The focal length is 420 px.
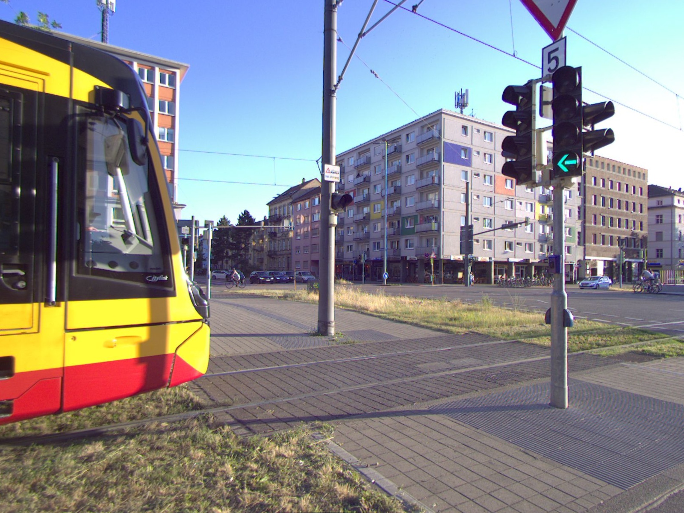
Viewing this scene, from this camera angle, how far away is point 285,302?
1467 cm

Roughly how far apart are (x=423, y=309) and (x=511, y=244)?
51734 millimetres

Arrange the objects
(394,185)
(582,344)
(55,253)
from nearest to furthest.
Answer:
(55,253) → (582,344) → (394,185)

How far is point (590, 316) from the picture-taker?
13.5 m

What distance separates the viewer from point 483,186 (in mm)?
56946

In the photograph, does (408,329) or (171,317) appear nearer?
(171,317)

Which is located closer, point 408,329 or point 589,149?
point 589,149

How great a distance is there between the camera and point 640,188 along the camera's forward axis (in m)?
79.9

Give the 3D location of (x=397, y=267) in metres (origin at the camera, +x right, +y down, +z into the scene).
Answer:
(8.87, 1.71, 67.89)

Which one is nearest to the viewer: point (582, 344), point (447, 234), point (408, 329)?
point (582, 344)

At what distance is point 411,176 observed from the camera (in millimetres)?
57783

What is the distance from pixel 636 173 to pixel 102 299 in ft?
314

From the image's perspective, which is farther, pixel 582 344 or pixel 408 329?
pixel 408 329

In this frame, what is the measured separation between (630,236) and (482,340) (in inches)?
3369

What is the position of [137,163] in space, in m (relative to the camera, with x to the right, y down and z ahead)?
(-1.88, -0.82, 3.80)

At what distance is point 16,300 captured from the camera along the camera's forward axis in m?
3.06

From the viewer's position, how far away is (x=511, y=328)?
10251 mm

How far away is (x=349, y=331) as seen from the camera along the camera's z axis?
908 cm

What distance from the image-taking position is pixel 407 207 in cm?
5762

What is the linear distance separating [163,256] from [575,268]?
3030 inches

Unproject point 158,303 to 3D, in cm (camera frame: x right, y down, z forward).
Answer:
(-167, 41, 380)

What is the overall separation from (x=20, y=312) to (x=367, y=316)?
9.15 meters

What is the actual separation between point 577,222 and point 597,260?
7965mm
